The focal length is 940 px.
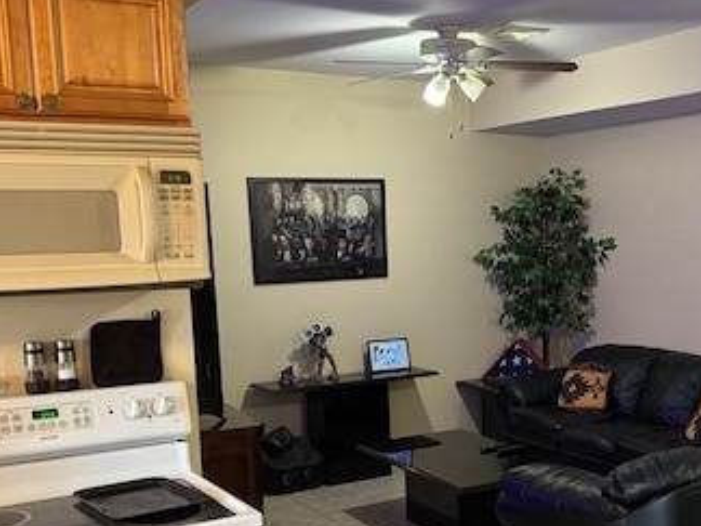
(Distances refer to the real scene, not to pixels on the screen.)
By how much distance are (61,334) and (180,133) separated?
2.19ft

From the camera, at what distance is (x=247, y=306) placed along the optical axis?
6.25 metres

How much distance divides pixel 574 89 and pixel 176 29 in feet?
12.4

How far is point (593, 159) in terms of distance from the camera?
6905 millimetres

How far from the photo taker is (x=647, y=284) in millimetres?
6441

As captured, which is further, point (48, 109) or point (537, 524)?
point (537, 524)

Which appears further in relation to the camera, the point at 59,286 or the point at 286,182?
the point at 286,182

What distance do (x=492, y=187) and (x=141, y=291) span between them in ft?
15.0

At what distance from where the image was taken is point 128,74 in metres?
2.71

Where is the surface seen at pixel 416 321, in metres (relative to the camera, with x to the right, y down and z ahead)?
(0.48, 0.42, 6.81)

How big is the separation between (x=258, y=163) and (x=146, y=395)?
366 cm

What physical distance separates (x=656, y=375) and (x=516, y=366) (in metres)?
1.42

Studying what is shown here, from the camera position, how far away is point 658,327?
20.8ft

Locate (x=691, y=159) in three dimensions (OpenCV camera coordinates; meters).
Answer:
(2.22, -0.69, 6.03)

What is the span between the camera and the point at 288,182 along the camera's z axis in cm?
637

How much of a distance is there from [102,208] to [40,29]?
470 millimetres

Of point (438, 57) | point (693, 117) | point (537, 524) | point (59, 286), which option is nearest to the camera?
point (59, 286)

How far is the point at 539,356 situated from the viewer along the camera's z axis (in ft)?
23.7

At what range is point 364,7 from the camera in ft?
14.9

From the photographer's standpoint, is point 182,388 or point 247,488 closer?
point 182,388

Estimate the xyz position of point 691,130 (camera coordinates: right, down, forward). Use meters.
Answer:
(2.22, -0.87, 6.04)

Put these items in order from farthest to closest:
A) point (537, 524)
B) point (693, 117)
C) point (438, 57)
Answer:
1. point (693, 117)
2. point (438, 57)
3. point (537, 524)

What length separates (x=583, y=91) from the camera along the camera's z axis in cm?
594
